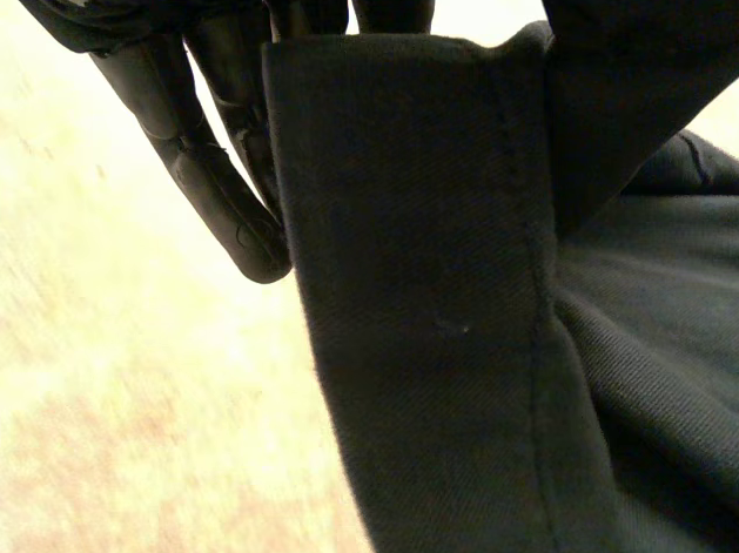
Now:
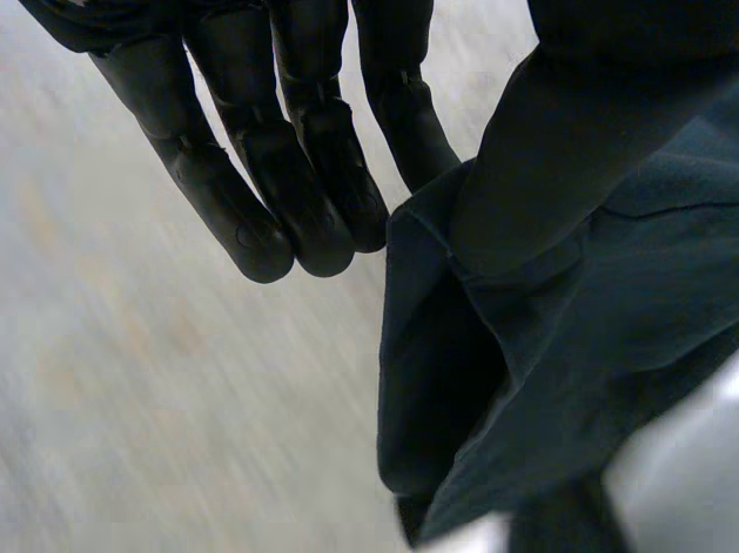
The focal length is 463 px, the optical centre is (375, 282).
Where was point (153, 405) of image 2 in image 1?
[114, 486]
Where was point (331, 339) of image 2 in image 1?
[304, 449]
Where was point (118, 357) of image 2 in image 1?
[92, 430]
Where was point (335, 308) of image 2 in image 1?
[314, 419]
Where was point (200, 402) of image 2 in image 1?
[162, 490]
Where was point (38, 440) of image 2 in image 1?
out of view
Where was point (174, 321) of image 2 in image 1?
[157, 404]
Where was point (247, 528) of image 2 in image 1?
out of view
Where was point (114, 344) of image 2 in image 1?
[92, 417]
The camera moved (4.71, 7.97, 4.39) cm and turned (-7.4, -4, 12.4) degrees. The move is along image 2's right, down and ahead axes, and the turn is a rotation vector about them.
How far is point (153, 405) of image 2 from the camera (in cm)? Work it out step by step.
Same point in image 1: (114, 486)
Lens distortion: small
Corrected for the turn = (114, 486) rotated by (7.4, 4, -12.4) degrees = (206, 456)
Parallax in x = 206 − 153 = 53 px
Pixels from centre = 206 − 375 = -169 px
Depth = (focal length × move right − pixels from centre × move ahead) ÷ parallax = (463 × 4.71 − (-169) × 4.39) ÷ 53 = (2180.73 − (-741.91)) ÷ 53 = 2922.64 ÷ 53 = 55.1 cm
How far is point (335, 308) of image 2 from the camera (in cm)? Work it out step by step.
Same point in image 1: (314, 419)
Lens distortion: small
Corrected for the turn = (314, 419) rotated by (7.4, 4, -12.4) degrees = (371, 362)
Parallax in y = 362 − 308 = 54 px
Pixels from centre = 362 − 282 = 80 px
Depth = (focal length × move down − pixels from centre × move ahead) ÷ parallax = (463 × 7.97 − 80 × 4.39) ÷ 54 = (3690.11 − 351.2) ÷ 54 = 3338.91 ÷ 54 = 61.8 cm
